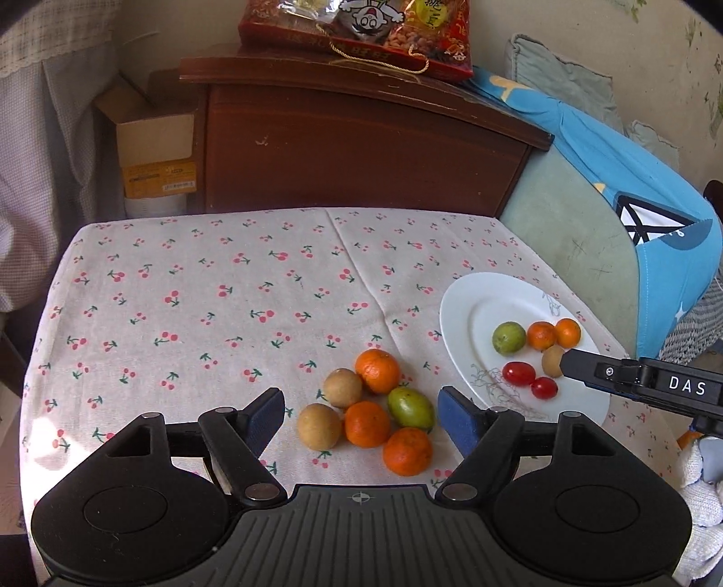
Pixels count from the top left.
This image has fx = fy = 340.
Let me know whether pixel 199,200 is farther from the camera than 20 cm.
Yes
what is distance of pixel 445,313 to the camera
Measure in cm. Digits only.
29.1
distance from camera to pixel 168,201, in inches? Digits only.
17.8
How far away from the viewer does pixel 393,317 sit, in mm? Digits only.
286
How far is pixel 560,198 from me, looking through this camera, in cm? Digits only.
40.2
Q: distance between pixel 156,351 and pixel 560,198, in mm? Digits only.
508
